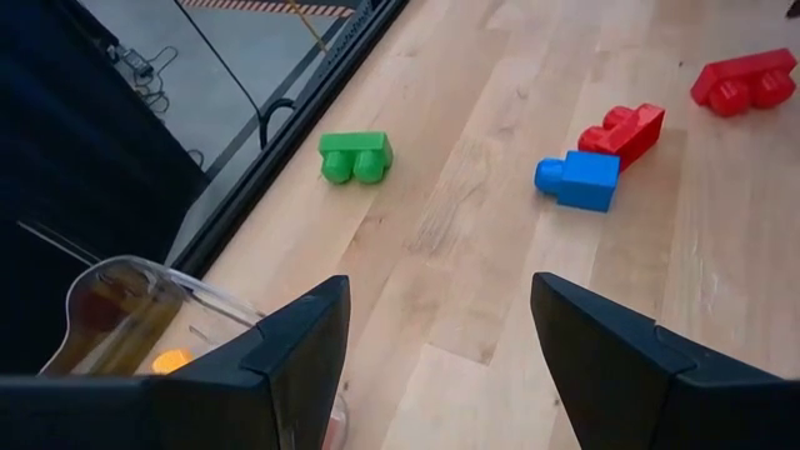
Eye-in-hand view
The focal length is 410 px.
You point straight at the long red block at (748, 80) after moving 275 millimetres right and 58 millimetres up.
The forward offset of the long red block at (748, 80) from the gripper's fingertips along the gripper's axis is 259 millimetres.
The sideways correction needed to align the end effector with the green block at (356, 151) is 54 millimetres left.
